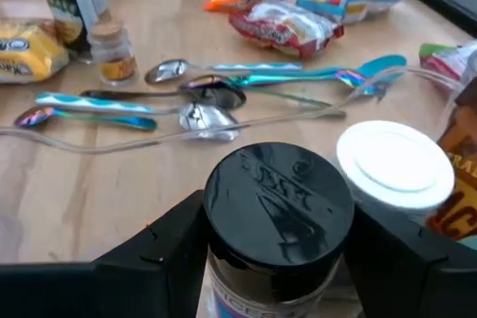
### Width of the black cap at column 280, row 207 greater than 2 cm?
yes

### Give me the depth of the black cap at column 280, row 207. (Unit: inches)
3.4 in

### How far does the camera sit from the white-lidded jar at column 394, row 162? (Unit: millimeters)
120 mm

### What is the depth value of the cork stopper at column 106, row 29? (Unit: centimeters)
30.2 cm

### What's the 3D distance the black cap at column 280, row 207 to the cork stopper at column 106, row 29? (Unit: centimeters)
29.3 cm

